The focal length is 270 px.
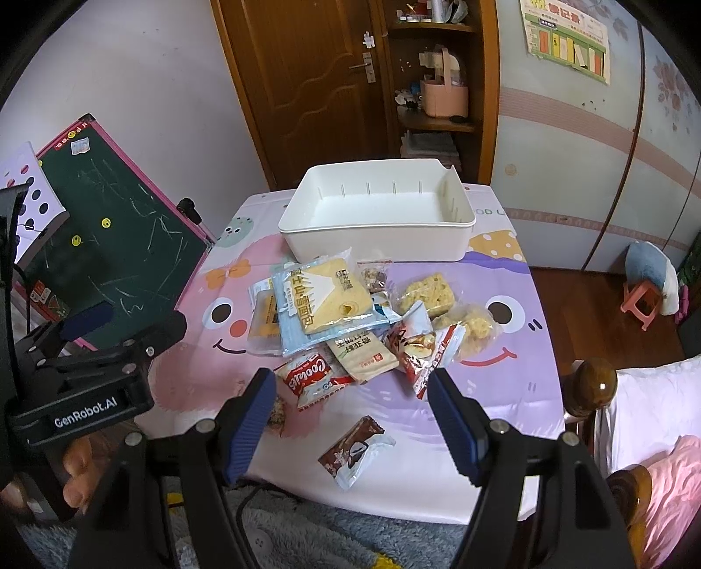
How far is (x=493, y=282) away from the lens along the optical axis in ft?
1.281

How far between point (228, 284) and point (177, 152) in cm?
90.8

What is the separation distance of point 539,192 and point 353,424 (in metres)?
1.164

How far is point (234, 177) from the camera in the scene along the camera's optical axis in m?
1.336

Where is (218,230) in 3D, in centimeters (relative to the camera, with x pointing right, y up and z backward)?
(-70.2, 37.8, -126.5)

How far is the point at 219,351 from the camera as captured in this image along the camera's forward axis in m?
0.391

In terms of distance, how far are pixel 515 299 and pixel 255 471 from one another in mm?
446

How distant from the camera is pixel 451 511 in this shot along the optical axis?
21.0cm

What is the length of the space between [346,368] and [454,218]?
1.206ft

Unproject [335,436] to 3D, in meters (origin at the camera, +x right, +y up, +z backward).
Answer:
(-0.019, -0.161, -0.292)

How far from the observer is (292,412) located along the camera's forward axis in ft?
1.042

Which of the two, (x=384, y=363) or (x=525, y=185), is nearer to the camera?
(x=384, y=363)

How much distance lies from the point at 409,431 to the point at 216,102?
164.9 centimetres

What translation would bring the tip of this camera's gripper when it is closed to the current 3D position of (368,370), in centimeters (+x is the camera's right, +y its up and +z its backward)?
(1.9, -4.1, -16.5)

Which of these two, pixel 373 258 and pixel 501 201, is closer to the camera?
pixel 373 258

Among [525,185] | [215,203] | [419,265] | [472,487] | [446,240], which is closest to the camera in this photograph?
[472,487]

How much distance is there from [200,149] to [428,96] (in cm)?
107.3

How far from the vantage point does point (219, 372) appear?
36.8 cm

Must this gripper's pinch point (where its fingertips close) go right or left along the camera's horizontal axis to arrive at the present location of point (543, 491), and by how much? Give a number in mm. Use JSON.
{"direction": "right", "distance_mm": 63}

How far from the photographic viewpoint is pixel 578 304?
1.042 m

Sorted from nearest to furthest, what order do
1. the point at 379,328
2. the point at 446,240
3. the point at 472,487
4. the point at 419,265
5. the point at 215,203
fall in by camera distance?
1. the point at 472,487
2. the point at 379,328
3. the point at 446,240
4. the point at 419,265
5. the point at 215,203

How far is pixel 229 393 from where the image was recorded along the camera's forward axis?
343 mm

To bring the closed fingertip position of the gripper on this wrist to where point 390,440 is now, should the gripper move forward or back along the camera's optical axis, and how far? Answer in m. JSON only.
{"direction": "forward", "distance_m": 0.140}

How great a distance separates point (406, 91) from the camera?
1.086 m

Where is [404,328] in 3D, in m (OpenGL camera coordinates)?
(0.061, -0.031, -0.306)

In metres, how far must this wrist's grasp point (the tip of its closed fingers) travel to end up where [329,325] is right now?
0.198
